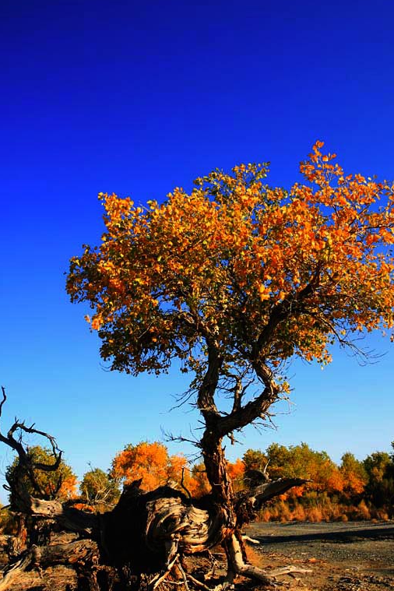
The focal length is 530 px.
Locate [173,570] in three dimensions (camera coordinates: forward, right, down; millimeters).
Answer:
(12561, -565, 6523)

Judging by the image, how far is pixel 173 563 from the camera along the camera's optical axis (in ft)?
38.5

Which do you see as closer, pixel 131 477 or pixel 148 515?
pixel 148 515

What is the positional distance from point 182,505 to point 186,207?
23.1 feet

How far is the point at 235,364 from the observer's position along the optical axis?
1451cm

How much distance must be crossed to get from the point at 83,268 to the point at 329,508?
30310 mm

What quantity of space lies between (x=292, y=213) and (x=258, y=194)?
183 centimetres

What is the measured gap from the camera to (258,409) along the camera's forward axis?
12618 mm

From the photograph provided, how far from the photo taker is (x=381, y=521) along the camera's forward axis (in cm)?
2925

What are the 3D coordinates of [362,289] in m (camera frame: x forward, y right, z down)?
(12.03, 3.70, -0.14)

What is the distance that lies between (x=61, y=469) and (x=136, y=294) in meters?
23.7

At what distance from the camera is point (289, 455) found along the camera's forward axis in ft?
163

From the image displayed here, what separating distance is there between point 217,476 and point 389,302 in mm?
5851

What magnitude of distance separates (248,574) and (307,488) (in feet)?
122

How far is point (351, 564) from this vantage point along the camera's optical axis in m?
15.8

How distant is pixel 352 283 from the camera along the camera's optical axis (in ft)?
39.9

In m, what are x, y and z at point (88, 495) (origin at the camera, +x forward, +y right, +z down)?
(14.30, -2.95, 5.42)

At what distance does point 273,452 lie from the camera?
50261mm

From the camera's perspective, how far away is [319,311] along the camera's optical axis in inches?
516

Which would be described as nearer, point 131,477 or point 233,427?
point 233,427

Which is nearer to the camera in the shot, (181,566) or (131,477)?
(181,566)
